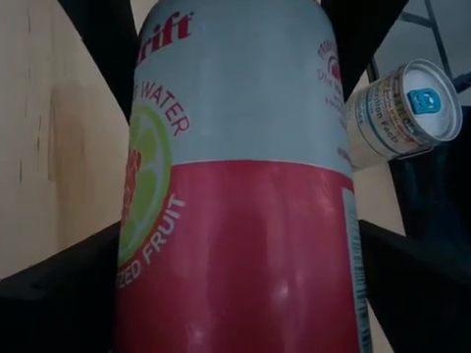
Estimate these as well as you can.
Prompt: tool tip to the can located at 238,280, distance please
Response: Roughly 4.8 cm.

